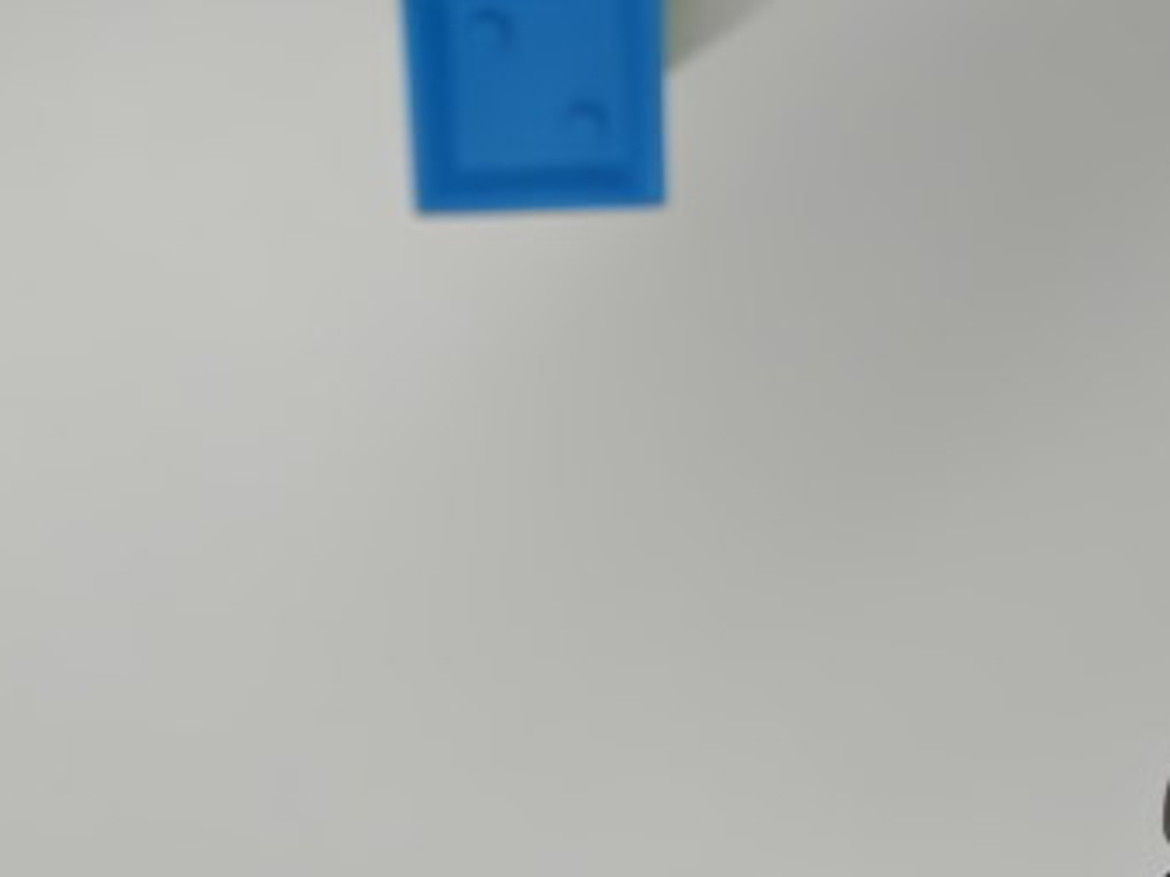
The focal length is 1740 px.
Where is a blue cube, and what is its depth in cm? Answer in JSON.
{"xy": [528, 18], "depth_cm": 35.5}
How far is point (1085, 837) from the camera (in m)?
0.533
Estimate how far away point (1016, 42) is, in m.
0.457
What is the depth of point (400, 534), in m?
0.505
